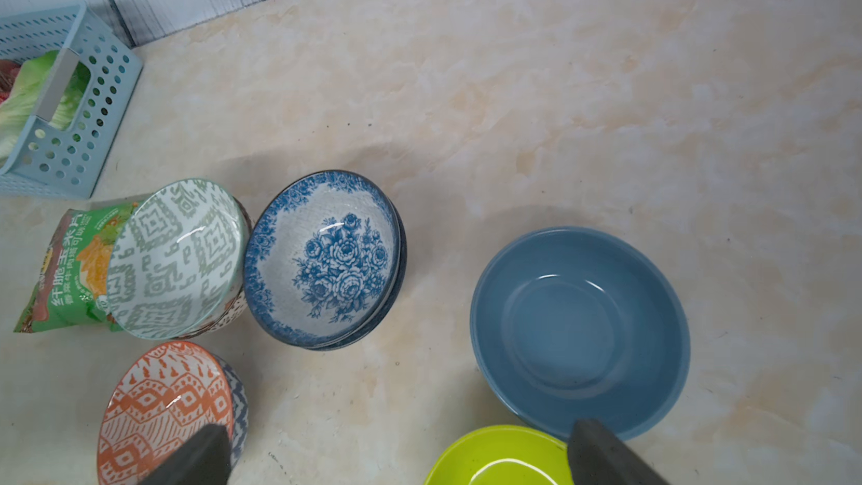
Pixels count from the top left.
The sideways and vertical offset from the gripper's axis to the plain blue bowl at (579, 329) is 12.2 cm to the right and 7.5 cm down.
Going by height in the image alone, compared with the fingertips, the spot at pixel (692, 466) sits lower.
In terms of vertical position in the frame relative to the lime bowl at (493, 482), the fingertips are further up.
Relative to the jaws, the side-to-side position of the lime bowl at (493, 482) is 6.1 cm to the right.
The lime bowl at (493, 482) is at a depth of 21.7 cm.
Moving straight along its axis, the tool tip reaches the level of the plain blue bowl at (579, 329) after 11.7 cm.
